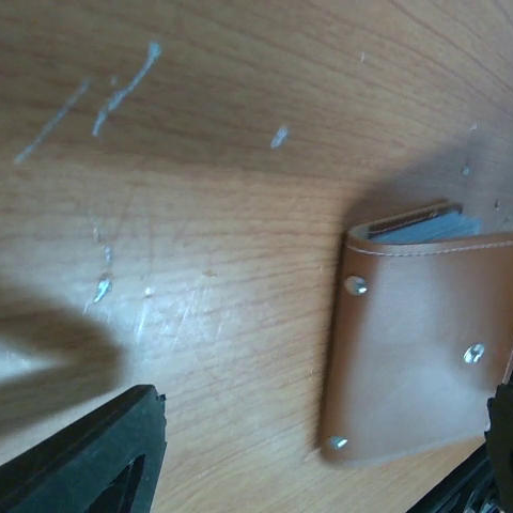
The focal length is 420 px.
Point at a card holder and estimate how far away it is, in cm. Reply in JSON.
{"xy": [430, 320], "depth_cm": 14.8}
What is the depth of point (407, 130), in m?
0.141
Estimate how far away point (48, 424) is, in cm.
9.0
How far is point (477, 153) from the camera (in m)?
0.181
